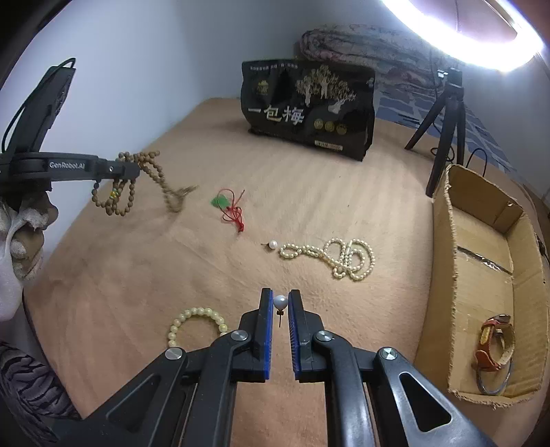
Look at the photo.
Input: Note to self: check how much farther pixel (x=340, y=159) is from the camera than pixel (x=425, y=305).
Output: Approximately 142 millimetres
Input: Estimate the distance from the camera to pixel (x=215, y=174).
Output: Approximately 305 millimetres
Input: Estimate the camera's range to pixel (x=221, y=74).
Output: Approximately 518 millimetres
Input: how far is pixel (x=293, y=122) from pixel (x=160, y=198) in real life
Output: Approximately 246 millimetres
Input: How far is pixel (x=160, y=198) from where the picture was taken?
Output: Approximately 287 millimetres
Input: Pixel (x=293, y=122): more than 200 millimetres from the lens or not? Yes or no?
Output: Yes
